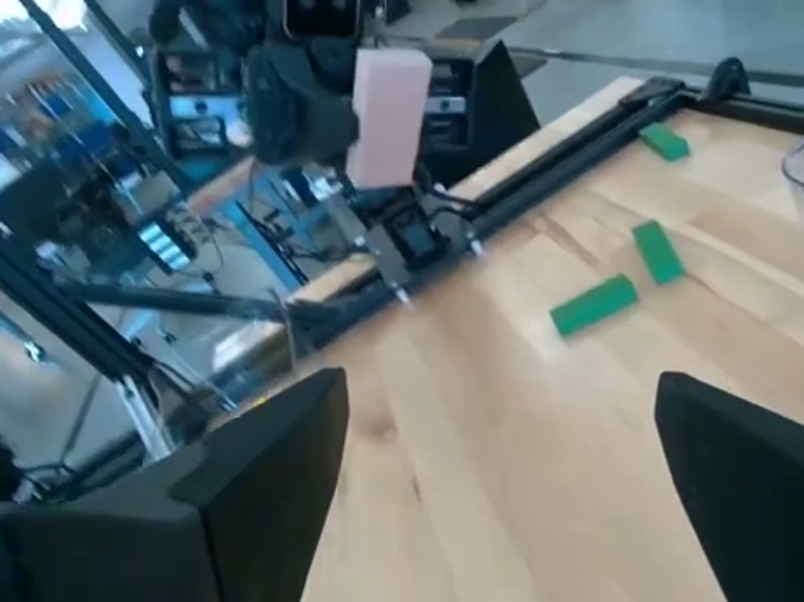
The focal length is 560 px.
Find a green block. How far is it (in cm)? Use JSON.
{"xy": [609, 296], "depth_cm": 48.9}
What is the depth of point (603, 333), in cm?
47.3
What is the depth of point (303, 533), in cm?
9.1
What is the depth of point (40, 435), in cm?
308.8
